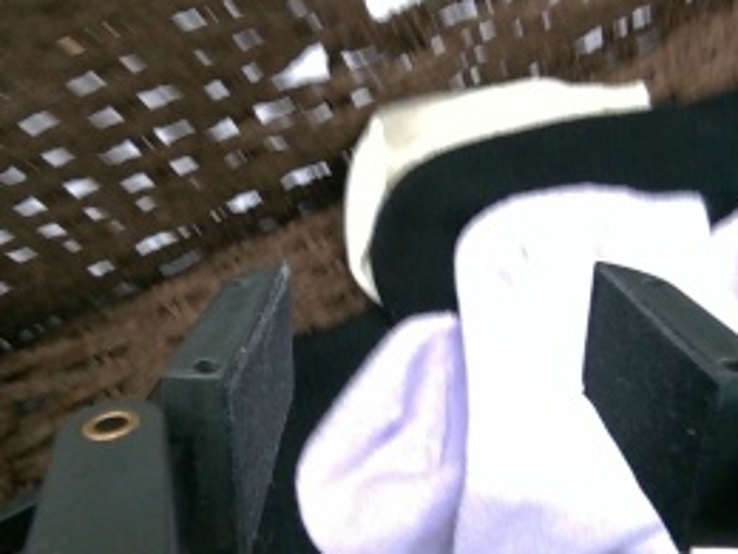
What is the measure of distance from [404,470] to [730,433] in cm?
10.0

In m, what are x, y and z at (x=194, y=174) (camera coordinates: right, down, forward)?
(-0.052, -0.030, 0.182)

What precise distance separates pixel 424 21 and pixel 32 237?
128 mm

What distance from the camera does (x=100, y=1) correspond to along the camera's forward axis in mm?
130

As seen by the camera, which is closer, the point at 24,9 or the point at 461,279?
the point at 24,9

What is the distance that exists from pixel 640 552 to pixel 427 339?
0.075 meters

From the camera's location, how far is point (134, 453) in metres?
0.062

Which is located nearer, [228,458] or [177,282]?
[228,458]

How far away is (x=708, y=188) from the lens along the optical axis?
17.8cm

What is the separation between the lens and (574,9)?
209 mm

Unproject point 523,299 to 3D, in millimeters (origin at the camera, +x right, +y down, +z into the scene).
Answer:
(43, 6, 172)

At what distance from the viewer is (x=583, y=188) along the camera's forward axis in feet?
0.605

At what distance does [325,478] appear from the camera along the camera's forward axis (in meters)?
0.160

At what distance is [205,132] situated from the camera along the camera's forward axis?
172 millimetres

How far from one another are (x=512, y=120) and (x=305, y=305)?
9.1 centimetres

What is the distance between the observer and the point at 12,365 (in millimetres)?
194

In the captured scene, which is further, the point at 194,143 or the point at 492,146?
the point at 492,146
